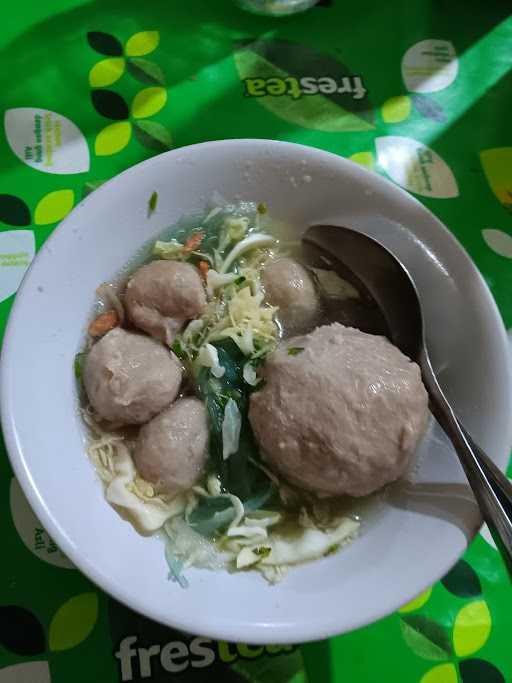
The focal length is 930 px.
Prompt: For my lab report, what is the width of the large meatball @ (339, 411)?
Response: 2.7 inches

